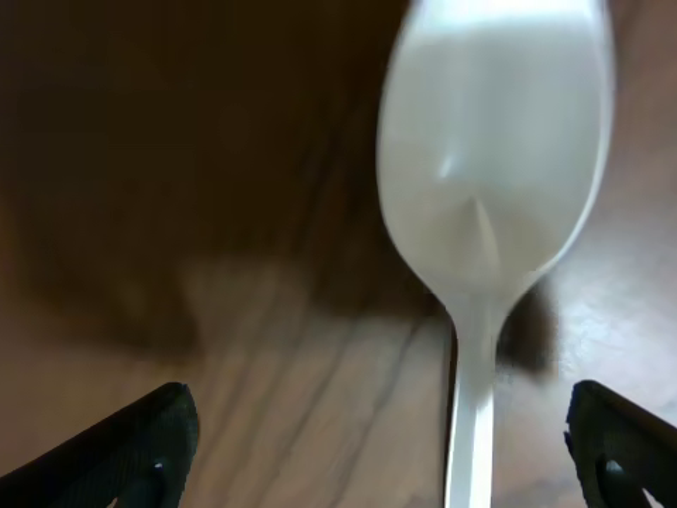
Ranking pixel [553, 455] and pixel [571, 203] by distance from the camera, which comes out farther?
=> Pixel [553, 455].
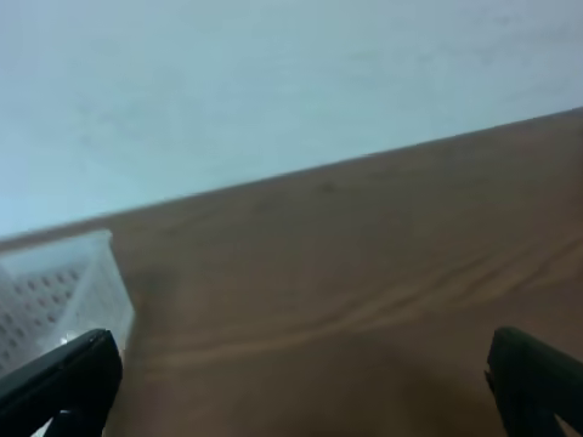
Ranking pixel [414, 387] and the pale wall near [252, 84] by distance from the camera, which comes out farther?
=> The pale wall near [252, 84].
